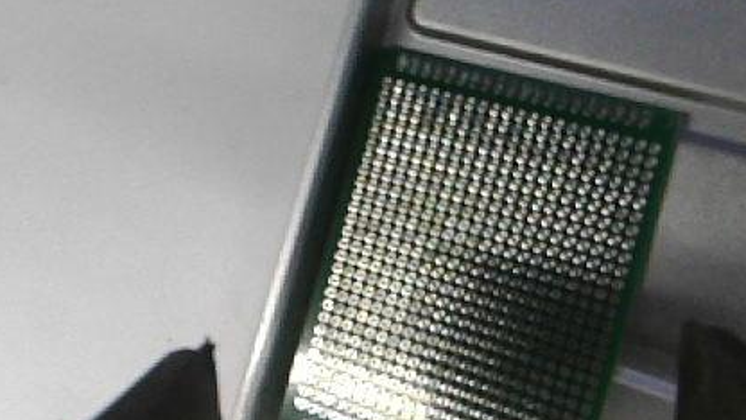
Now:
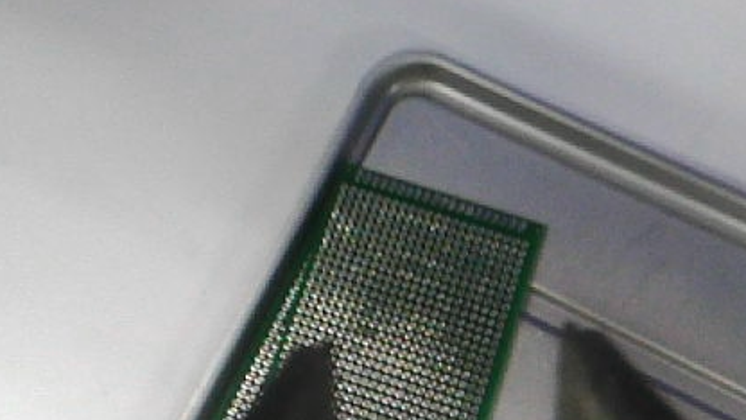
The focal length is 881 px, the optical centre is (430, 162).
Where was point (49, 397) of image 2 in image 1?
[115, 356]
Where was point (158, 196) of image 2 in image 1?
[183, 83]
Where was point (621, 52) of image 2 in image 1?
out of view
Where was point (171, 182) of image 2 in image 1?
[194, 61]
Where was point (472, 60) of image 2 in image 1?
out of view
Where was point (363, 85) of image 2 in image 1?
out of view
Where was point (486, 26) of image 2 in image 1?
out of view
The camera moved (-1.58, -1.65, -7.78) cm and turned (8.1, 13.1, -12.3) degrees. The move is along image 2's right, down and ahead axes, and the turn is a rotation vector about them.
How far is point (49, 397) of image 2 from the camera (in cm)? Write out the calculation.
In image 1: (115, 356)
Lens distortion: small
Corrected for the turn = (115, 356) rotated by (-8.1, -13.1, 12.3) degrees = (-212, 416)
Shift in x = -212 − 49 = -261 px
Pixels from centre = -212 − 430 = -642 px
Depth = (focal length × move right − pixels from centre × move ahead) / shift = (881 × (-1.58) − (-642) × (-7.78)) / (-261) = (-1391.98 − 4994.76) / (-261) = -6386.74 / (-261) = 24.5 cm
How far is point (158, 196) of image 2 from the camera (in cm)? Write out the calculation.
In image 1: (183, 83)
Lens distortion: small
Corrected for the turn = (183, 83) rotated by (-8.1, -13.1, 12.3) degrees = (-38, 128)
Shift in x = -38 − 158 = -196 px
Pixels from centre = -38 − 430 = -468 px
Depth = (focal length × move right − pixels from centre × move ahead) / shift = (881 × (-1.58) − (-468) × (-7.78)) / (-196) = (-1391.98 − 3641.04) / (-196) = -5033.02 / (-196) = 25.7 cm
